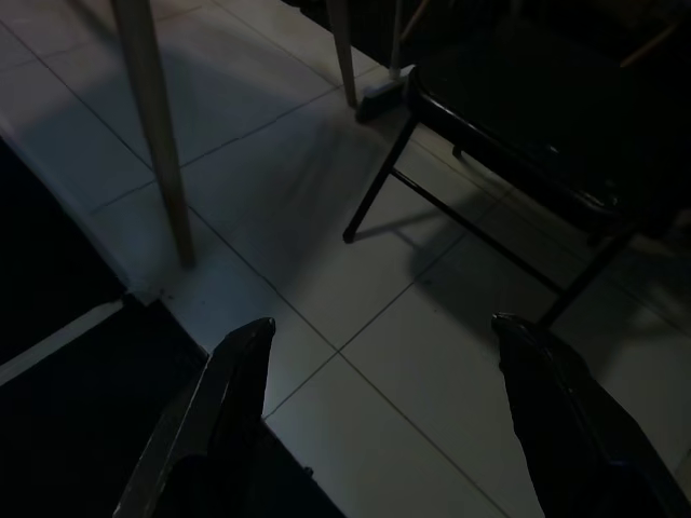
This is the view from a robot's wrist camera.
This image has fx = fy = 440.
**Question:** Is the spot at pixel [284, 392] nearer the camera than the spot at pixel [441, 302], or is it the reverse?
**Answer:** The spot at pixel [284, 392]

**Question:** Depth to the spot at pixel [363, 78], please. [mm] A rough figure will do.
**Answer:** Around 1283 mm

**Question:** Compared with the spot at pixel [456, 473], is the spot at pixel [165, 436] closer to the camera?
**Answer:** Yes

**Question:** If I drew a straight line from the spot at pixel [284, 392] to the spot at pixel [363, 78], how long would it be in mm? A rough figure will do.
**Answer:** Around 944 mm

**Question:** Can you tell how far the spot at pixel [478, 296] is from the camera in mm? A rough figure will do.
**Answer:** Around 904 mm

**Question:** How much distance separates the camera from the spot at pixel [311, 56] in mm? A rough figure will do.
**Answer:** Around 1295 mm

